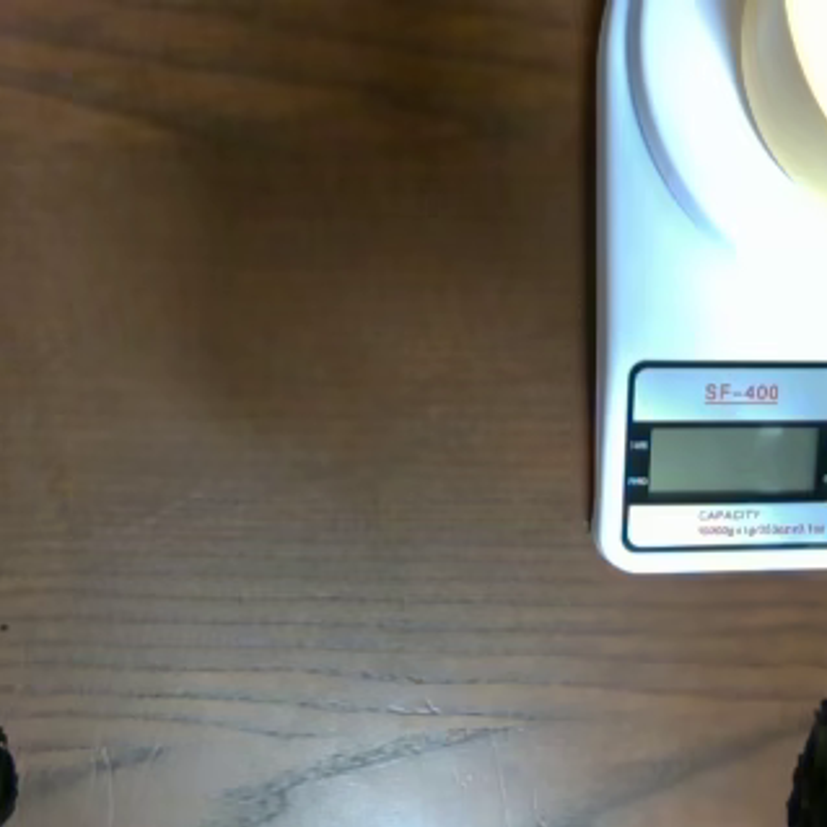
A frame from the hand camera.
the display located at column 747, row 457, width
approximately 19 mm
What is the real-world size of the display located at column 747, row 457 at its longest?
approximately 50 mm
